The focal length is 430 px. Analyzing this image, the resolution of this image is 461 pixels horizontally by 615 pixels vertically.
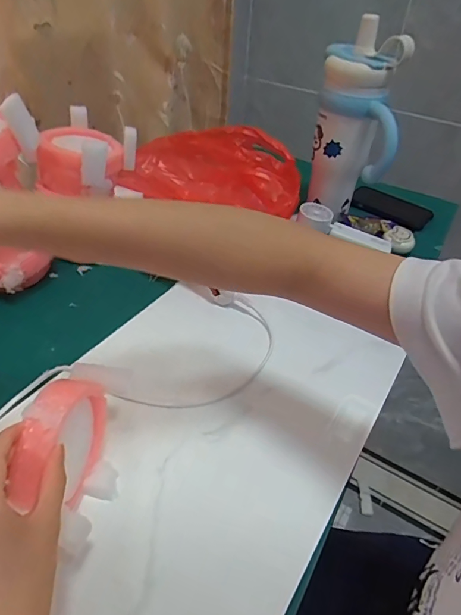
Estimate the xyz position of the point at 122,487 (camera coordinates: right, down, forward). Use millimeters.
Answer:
(-93, 156, 370)

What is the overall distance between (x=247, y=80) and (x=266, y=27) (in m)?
0.193

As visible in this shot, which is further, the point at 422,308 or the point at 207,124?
the point at 207,124

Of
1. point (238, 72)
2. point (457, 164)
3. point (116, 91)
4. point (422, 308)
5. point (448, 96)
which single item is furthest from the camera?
point (238, 72)

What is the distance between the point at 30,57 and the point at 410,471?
1.327m

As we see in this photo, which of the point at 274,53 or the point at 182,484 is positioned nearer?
the point at 182,484

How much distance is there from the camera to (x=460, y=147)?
43.75 inches

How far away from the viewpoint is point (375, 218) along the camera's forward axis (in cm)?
77.3

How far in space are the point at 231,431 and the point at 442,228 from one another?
596mm

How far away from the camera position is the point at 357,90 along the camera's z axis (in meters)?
0.598

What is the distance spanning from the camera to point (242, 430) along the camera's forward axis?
0.423 metres

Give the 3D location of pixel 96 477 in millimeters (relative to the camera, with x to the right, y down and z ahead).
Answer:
(-113, 144, 364)

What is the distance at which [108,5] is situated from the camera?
0.809 metres

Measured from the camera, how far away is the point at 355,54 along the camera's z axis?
601 millimetres

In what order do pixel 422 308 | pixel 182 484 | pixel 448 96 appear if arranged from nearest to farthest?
pixel 422 308 → pixel 182 484 → pixel 448 96

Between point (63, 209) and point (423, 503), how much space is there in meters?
1.247

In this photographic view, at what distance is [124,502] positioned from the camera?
14.30 inches

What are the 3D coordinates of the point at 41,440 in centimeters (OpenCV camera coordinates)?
(-12.6, 8.9, 28.7)

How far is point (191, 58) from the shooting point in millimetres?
985

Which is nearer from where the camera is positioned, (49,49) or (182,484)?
(182,484)

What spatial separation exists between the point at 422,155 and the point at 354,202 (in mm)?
532

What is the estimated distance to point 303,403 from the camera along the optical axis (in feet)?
1.461

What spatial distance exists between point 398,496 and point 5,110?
1.230 m
